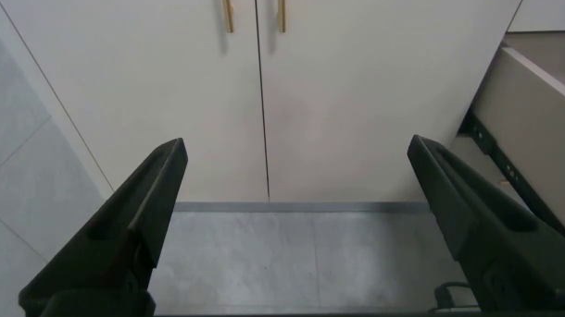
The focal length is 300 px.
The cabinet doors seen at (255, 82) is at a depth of 22.4 inches.
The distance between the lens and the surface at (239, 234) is 35.1 inches.
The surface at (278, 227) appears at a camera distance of 35.8 inches.
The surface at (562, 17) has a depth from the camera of 19.3 inches.
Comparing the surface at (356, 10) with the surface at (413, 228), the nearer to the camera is the surface at (356, 10).
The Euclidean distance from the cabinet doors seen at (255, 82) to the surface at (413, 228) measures 25.4 inches.
